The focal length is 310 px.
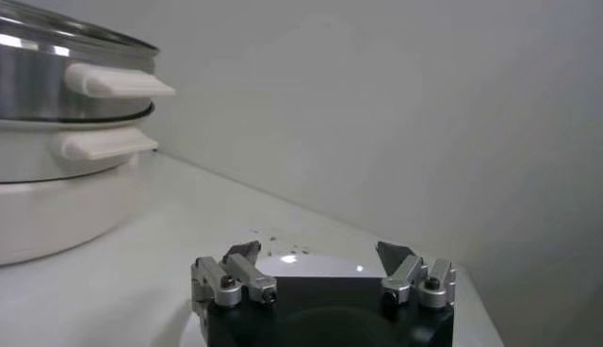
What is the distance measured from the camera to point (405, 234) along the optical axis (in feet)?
1.927

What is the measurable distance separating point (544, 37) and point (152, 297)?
0.627 m

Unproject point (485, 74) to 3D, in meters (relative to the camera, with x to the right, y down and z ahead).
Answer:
(0.288, -0.159, 0.487)

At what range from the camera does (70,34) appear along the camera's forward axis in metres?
0.243

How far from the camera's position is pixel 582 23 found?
1.456 feet

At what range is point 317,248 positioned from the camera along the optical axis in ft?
1.599

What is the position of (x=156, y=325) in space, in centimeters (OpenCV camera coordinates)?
(-13.7, 13.9, 28.3)

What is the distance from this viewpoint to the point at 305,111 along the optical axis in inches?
22.31

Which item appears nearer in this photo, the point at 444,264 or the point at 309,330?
the point at 309,330

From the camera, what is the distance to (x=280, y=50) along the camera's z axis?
54.9 centimetres

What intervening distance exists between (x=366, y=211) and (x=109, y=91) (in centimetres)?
46.2

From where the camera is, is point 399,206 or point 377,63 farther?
point 399,206

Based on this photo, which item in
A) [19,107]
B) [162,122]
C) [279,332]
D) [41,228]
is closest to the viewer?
[279,332]

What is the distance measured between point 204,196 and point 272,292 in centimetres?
42.5

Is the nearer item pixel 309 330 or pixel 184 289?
pixel 309 330

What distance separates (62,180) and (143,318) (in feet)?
0.494

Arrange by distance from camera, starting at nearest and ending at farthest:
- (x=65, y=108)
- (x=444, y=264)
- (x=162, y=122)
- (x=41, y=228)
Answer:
1. (x=444, y=264)
2. (x=65, y=108)
3. (x=41, y=228)
4. (x=162, y=122)

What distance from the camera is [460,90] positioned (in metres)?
0.501

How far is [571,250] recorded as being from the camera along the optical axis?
1.738 feet

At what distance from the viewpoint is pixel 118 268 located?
0.333m

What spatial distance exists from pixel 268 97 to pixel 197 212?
0.803 feet

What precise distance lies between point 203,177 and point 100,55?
35.8 cm

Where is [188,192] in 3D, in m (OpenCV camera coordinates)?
(-0.201, 0.031, 0.534)
